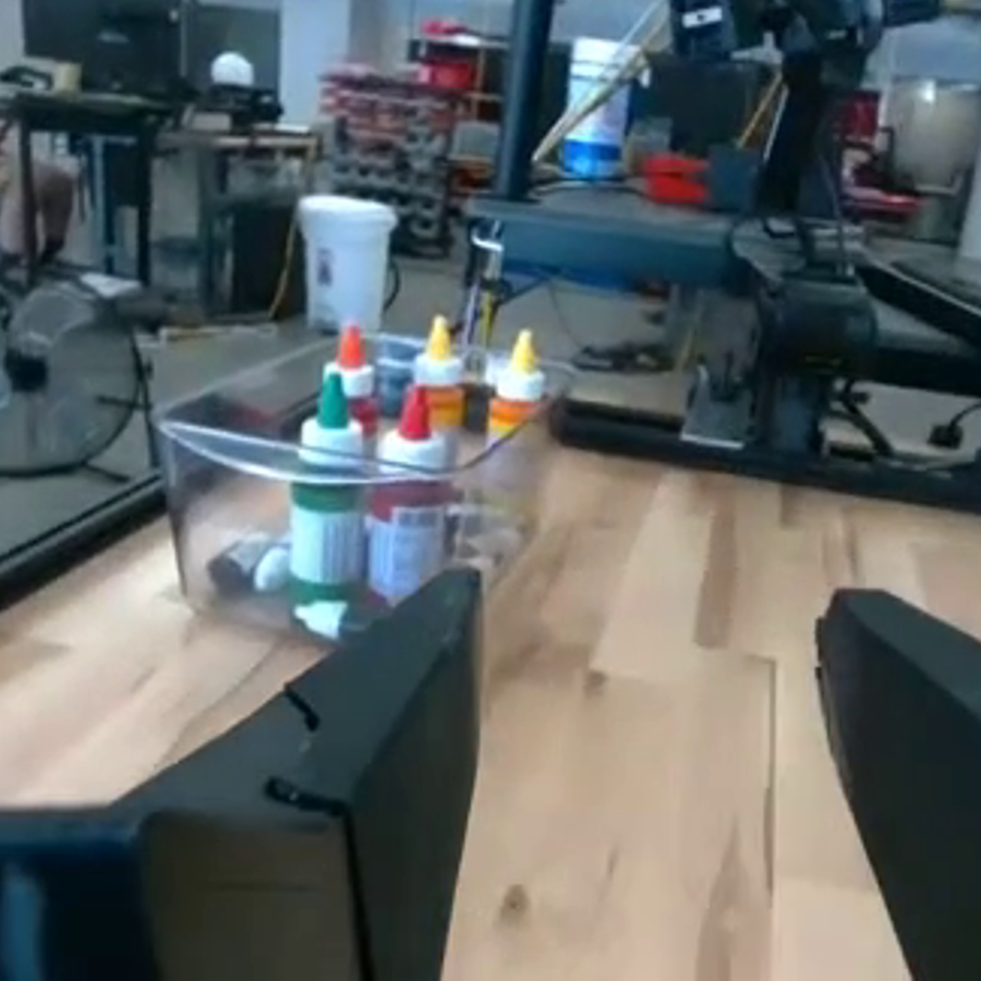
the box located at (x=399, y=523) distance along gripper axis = 29.8 cm
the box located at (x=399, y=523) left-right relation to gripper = left
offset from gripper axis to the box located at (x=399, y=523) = left 8.7 cm and down 12.2 cm
